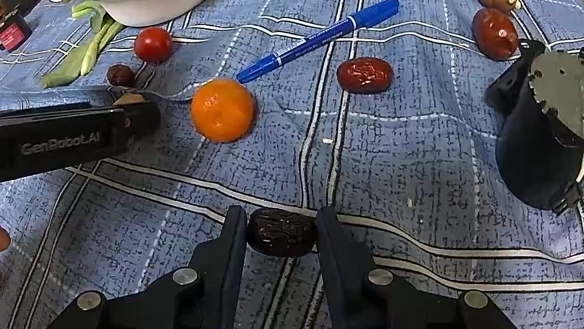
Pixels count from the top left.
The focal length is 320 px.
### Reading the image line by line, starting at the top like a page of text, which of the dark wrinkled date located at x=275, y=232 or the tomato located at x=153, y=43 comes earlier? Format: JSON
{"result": "the tomato"}

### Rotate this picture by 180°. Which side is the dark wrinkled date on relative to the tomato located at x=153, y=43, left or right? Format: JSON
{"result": "left"}

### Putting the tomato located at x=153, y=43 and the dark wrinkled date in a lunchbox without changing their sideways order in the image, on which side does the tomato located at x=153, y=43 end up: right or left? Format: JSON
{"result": "left"}

